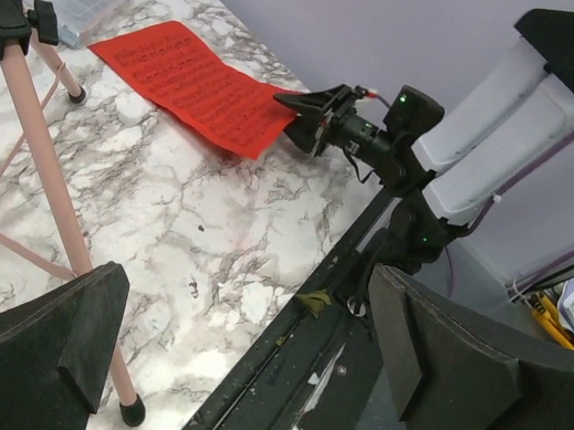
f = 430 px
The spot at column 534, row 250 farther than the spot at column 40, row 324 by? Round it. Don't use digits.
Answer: Twenty-eight inches
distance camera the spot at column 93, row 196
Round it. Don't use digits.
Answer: Eighteen inches
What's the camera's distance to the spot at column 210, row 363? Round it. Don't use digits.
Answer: Seventeen inches
